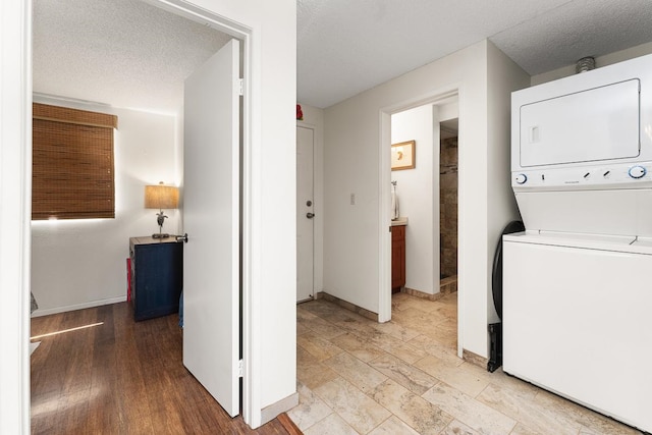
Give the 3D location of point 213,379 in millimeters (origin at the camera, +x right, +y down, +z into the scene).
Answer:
(-652, 938, 1691)

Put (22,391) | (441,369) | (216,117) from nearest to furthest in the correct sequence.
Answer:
(22,391)
(216,117)
(441,369)

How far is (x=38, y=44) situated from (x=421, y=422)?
341 cm

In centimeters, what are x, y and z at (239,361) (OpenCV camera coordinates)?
(-45, 75, 153)

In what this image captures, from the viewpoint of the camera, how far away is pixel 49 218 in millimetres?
2979

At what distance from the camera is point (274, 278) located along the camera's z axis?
155 centimetres

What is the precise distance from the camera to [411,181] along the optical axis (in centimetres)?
376

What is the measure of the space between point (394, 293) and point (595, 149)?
2.58m

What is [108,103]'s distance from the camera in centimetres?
324

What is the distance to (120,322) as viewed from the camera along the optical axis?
2.83m

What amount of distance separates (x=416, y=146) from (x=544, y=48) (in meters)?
1.65

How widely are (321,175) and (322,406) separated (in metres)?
2.43

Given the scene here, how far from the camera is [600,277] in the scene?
157 cm

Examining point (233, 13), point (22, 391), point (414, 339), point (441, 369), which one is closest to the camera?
point (22, 391)

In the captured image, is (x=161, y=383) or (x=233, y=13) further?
(x=161, y=383)

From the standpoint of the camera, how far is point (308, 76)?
2.59 metres

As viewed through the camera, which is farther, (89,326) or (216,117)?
(89,326)

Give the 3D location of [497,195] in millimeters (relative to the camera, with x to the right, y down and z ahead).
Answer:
(1241, -162, 2111)

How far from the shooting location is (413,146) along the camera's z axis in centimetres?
365

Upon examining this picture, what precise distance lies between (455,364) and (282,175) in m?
1.80

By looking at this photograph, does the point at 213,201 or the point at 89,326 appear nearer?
the point at 213,201

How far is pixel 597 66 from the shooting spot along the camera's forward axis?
216cm

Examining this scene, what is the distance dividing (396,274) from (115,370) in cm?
286
